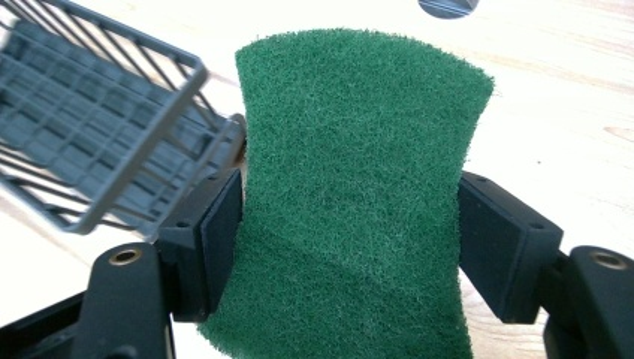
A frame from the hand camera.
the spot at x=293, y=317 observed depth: 9cm
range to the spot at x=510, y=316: 7cm
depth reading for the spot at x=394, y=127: 9cm
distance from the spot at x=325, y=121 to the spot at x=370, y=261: 4cm
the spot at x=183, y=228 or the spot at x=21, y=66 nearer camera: The spot at x=183, y=228
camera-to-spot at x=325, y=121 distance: 9cm
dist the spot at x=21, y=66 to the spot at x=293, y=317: 30cm
